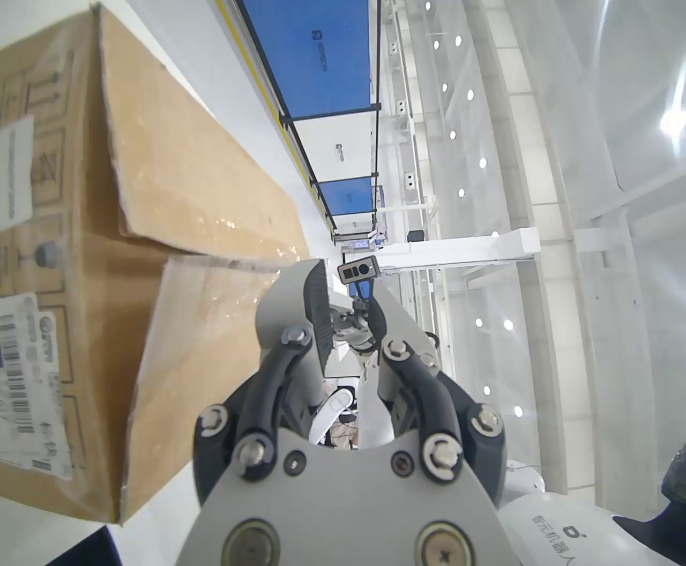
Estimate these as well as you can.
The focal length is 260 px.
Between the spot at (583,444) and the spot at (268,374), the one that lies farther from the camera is the spot at (583,444).
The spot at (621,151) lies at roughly 3047 mm from the camera.
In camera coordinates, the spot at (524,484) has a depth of 417 mm.
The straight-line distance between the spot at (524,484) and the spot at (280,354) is 569 mm.
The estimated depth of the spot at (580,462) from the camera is 3673 mm.
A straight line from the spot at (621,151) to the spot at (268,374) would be 5024 mm long.
